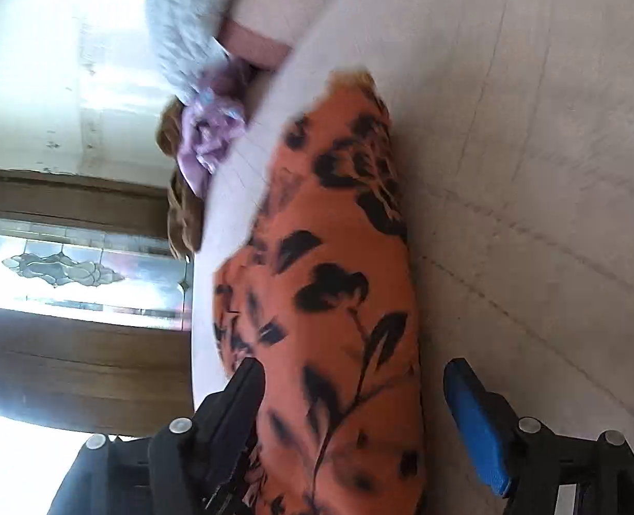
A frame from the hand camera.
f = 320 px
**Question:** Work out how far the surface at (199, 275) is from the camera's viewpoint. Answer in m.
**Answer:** Around 0.719 m.

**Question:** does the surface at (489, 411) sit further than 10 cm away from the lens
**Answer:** Nope.

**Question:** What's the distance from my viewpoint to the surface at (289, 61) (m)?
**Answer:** Around 0.435 m.

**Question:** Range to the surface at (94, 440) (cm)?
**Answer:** Around 6.3 cm.

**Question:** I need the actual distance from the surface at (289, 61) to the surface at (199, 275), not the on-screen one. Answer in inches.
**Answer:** Around 19.9 in.

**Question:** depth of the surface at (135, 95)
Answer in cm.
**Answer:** Around 126.8 cm.

